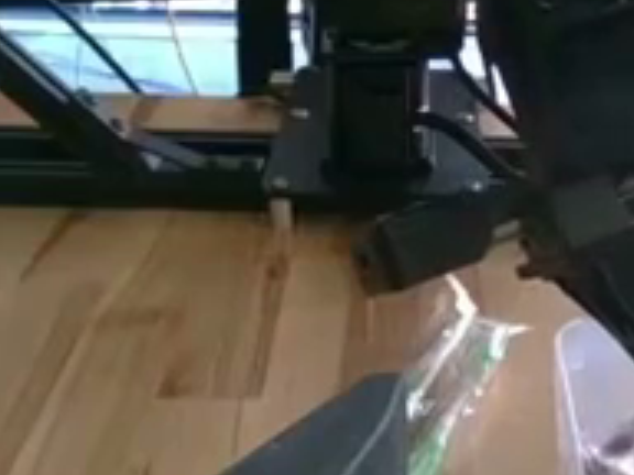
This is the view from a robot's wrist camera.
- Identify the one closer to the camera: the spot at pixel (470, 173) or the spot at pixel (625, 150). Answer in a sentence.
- The nearer to the camera, of the spot at pixel (470, 173) and the spot at pixel (625, 150), is the spot at pixel (625, 150).
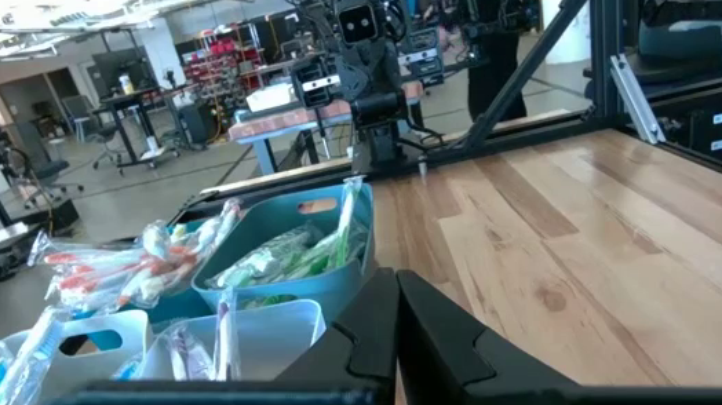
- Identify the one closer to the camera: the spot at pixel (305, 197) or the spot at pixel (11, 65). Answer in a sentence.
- The nearer to the camera, of the spot at pixel (305, 197) and the spot at pixel (11, 65), is the spot at pixel (305, 197).
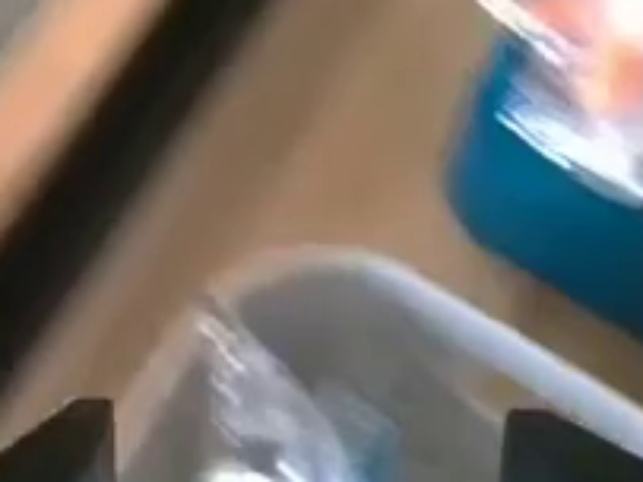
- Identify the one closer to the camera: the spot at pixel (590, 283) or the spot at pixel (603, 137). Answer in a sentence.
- The nearer to the camera, of the spot at pixel (590, 283) and the spot at pixel (603, 137), is the spot at pixel (603, 137).
